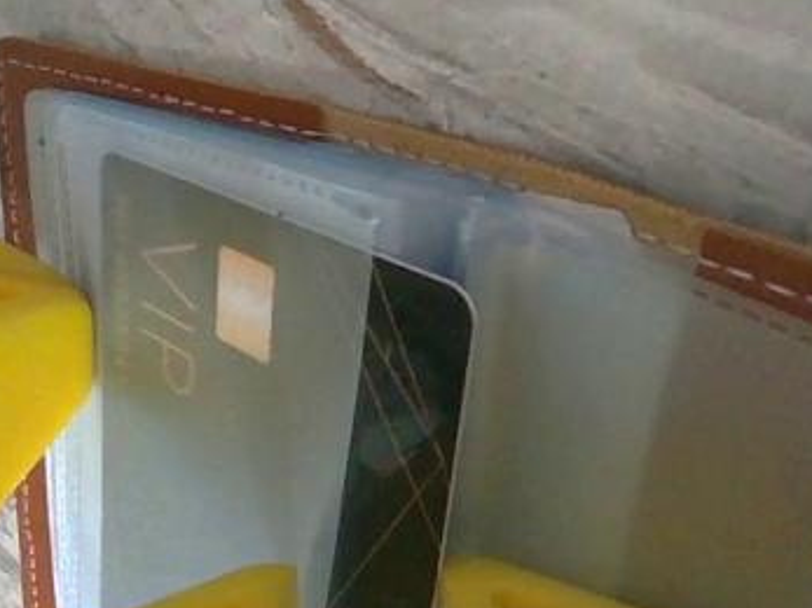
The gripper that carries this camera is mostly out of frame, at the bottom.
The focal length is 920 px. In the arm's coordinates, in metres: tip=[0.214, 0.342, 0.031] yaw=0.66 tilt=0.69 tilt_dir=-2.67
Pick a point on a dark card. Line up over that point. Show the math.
Dark card: pixel (387, 466)
Spot straight below the gripper: (384, 586)
Error right in the picture ≈ 0.000 m
Error up in the picture ≈ 0.013 m
Picture right, in the arm's axes = (cos(yaw), sin(yaw)) = (cos(0.66), sin(0.66)) = (0.790, 0.613)
Picture up, in the arm's axes = (-sin(yaw), cos(yaw)) = (-0.613, 0.790)
Move = error right * picture right + error up * picture up = 0.000 * (0.790, 0.613) + 0.013 * (-0.613, 0.790) = (-0.008, 0.010) m
Target = tip + move = (0.214, 0.342) + (-0.008, 0.010) = (0.206, 0.352) m
Length of the move = sqrt((-0.008)^2 + 0.010^2) = 0.013 m
Lined up to begin with (within 0.02 m)? 0.013 < 0.02, so yes
